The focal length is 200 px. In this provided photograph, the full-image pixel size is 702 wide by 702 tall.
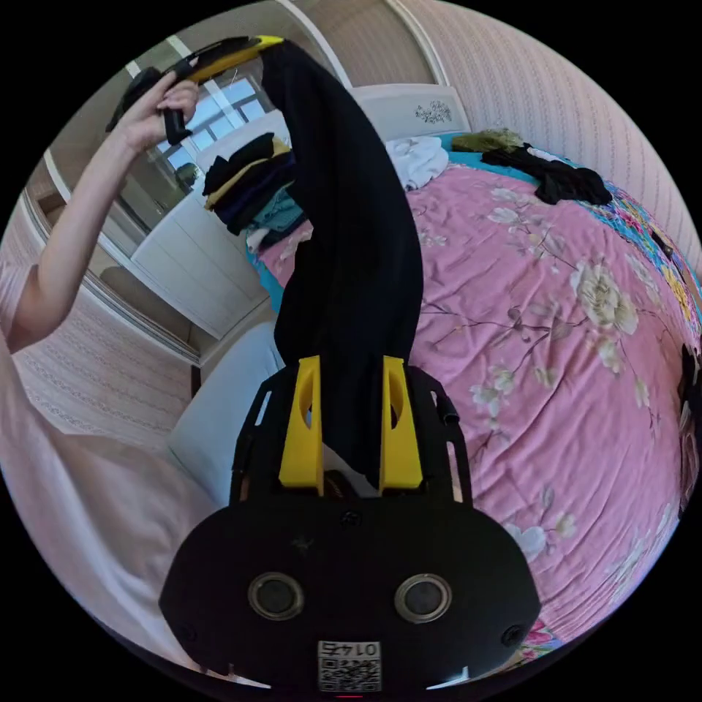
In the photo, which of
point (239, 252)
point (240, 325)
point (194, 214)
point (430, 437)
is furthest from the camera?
point (240, 325)

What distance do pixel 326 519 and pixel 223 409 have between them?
32.7 cm

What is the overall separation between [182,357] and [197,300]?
0.529m

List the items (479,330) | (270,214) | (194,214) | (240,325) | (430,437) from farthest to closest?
(240,325) → (194,214) → (270,214) → (479,330) → (430,437)

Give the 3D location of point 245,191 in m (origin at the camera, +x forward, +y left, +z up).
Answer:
(0.460, 0.339, 0.525)

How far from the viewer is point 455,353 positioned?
0.799 ft

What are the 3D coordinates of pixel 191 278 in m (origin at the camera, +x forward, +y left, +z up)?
(1.079, 1.102, 0.549)

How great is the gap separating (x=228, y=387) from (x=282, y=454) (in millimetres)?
317

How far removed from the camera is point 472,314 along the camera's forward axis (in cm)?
26.0

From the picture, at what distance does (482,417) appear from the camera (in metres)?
0.198

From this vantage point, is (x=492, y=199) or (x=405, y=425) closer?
(x=405, y=425)

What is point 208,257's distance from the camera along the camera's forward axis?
105.7 centimetres

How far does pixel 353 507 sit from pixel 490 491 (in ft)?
0.690

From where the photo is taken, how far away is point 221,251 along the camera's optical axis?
1074mm

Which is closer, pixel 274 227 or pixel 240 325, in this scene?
pixel 274 227

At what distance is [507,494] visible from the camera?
0.496ft

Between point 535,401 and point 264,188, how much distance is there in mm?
807

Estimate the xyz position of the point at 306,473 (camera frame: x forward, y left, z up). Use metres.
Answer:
(0.061, 0.016, -0.038)

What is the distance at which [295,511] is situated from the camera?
0.045 meters

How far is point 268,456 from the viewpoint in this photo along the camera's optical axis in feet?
0.212

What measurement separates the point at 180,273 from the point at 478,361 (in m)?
1.625

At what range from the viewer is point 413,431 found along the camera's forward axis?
7.4cm

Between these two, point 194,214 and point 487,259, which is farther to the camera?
point 194,214
